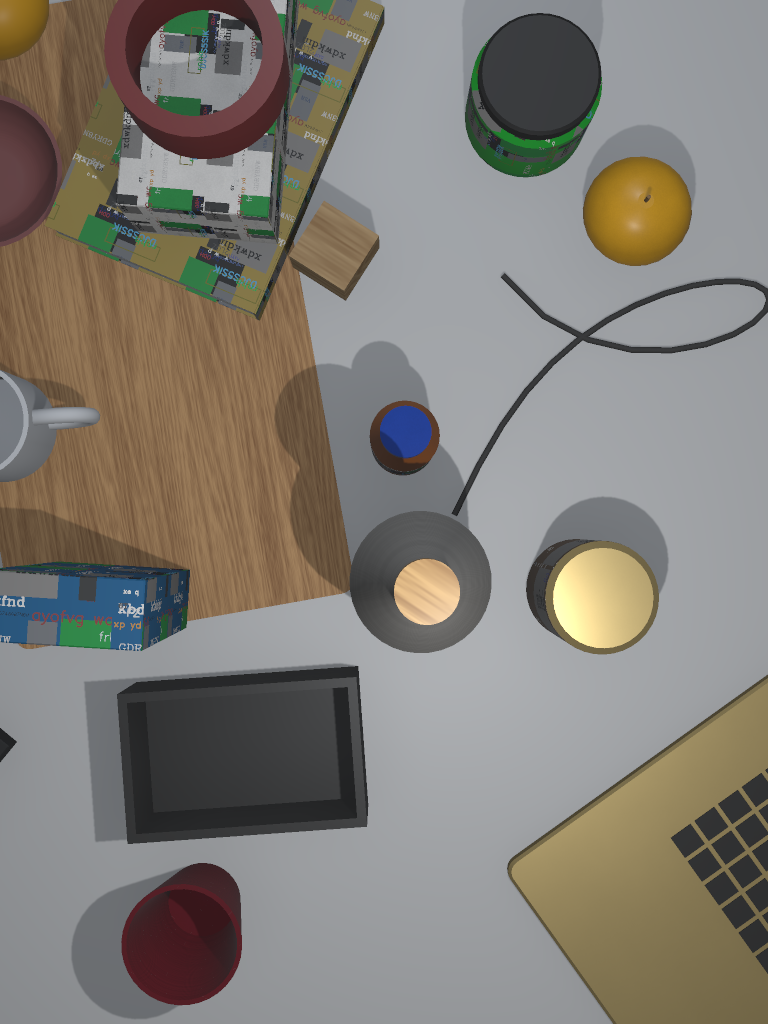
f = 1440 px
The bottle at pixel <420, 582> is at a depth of 65.2 centimeters.
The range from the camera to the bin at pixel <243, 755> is 94.9 centimeters.
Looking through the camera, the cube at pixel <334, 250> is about 91.2 centimeters away.
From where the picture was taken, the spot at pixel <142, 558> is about 95.2 centimeters away.
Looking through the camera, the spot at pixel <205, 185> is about 84.1 centimeters away.
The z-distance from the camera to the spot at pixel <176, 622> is 90.2 centimeters.
